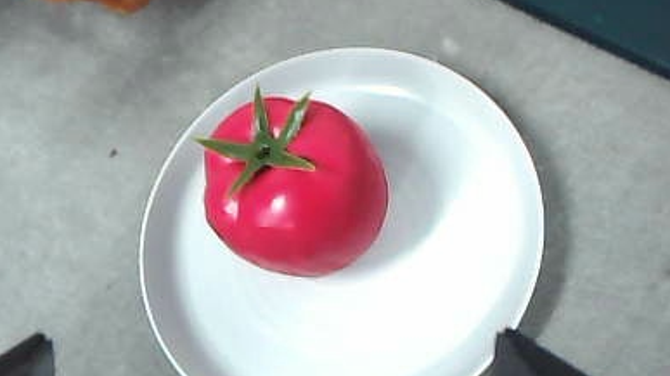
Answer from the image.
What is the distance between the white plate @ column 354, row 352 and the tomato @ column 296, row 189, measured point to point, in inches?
3.2 in
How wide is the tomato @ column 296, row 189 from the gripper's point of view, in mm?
73 mm
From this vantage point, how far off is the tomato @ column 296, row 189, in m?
0.311 m
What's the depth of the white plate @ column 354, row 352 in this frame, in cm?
33.9 cm
